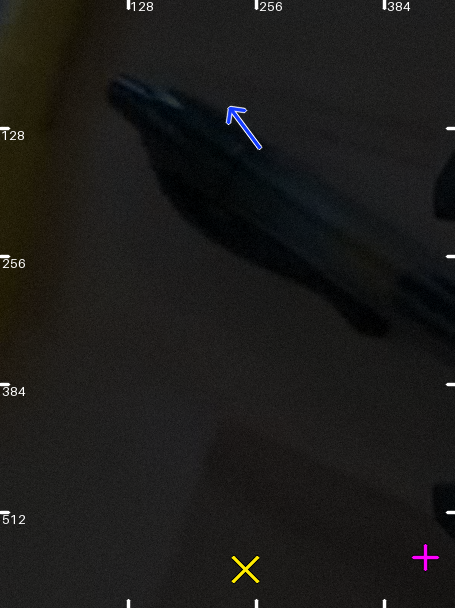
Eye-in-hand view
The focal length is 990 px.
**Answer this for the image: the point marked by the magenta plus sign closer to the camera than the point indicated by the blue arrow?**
yes

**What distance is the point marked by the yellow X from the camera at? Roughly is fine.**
13 cm

